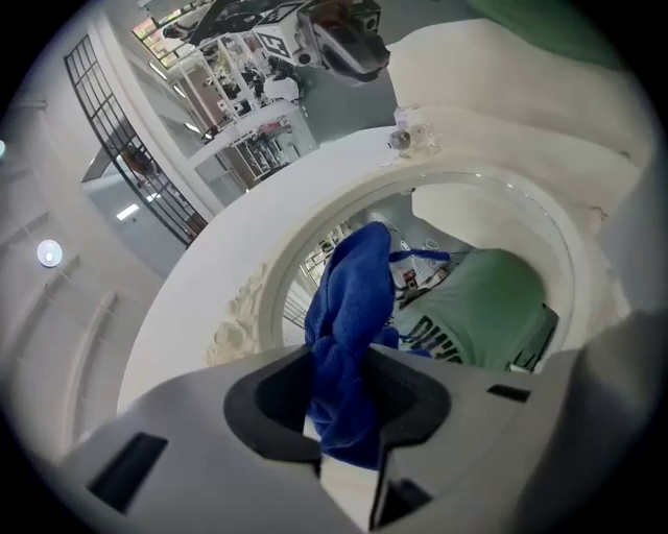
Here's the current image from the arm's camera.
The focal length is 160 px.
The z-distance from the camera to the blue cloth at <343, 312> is 9.9 centimetres.
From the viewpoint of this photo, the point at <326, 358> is 9.0 centimetres away.
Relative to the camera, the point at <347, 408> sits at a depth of 7.3 centimetres.
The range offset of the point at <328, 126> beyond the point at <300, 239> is 170.3 centimetres.
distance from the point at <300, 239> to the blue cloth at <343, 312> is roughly 25.2 centimetres
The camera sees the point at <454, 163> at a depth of 29.9 centimetres.
